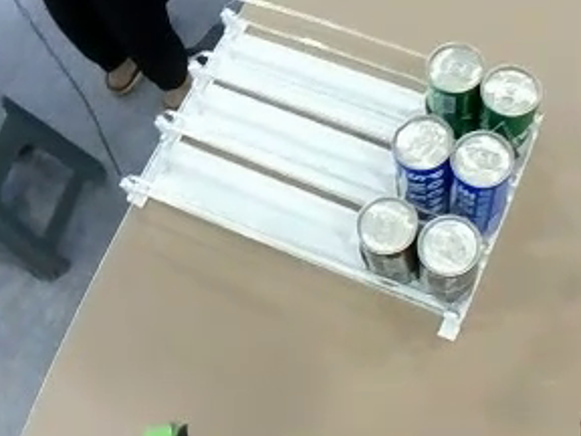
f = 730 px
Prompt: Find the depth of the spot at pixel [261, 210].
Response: 75.4 centimeters

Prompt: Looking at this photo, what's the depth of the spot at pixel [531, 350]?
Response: 65.9 centimeters

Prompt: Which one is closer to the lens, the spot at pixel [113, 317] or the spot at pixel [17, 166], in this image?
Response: the spot at pixel [113, 317]

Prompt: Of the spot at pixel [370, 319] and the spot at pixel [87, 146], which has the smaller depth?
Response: the spot at pixel [370, 319]

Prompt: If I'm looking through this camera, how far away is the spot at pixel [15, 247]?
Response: 162.9 centimeters

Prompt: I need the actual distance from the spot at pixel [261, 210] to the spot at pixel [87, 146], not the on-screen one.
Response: 130.0 centimeters

